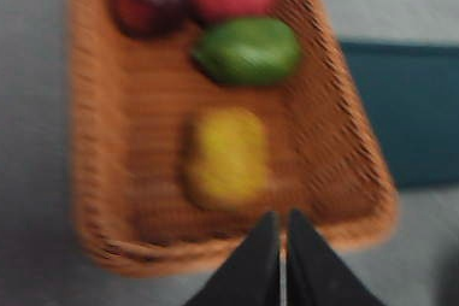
Q: The green fruit closer than 500 mm to the fingertips? Answer yes or no.
A: Yes.
Q: Figure out whether the brown wicker basket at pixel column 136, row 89 lies left or right of the hand.
A: Left.
Q: How far does the camera sit from the brown wicker basket?
A: About 403 mm.
